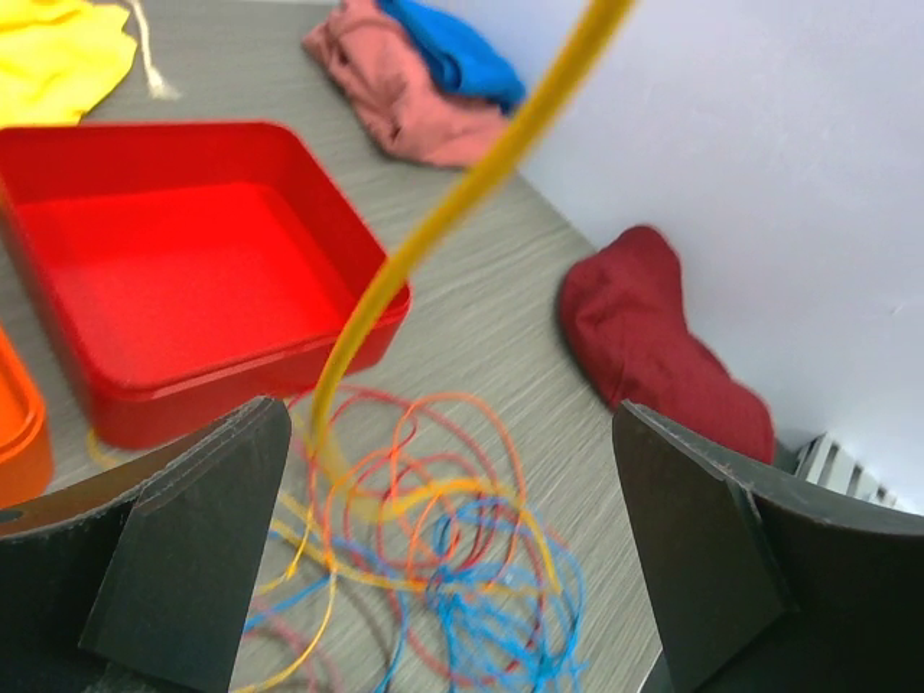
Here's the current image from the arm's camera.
If you compare the red tray at (197, 263) and the orange tray at (26, 468), the one nearest the gripper jaws is the orange tray.
